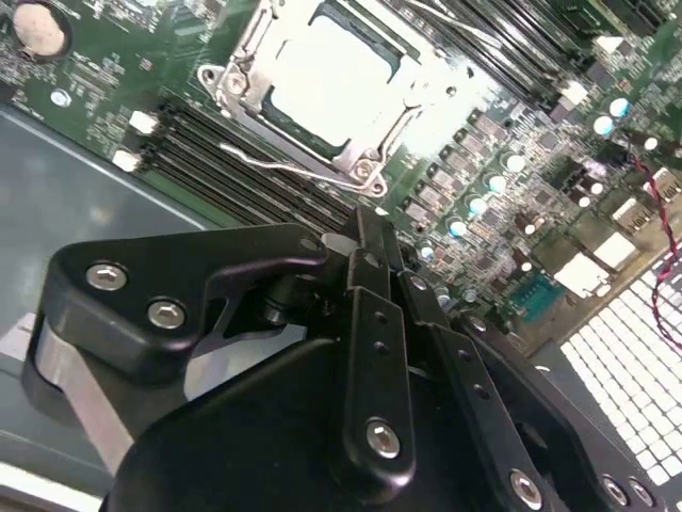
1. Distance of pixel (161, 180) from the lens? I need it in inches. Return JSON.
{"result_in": 8.4}
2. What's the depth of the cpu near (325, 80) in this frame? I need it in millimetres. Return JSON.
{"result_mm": 185}
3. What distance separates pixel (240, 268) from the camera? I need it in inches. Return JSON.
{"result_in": 3.6}
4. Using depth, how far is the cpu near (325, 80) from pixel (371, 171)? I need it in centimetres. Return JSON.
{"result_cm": 4.7}
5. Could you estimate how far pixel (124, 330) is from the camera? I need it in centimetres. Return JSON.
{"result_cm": 6.5}
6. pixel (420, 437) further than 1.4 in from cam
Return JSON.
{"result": true}
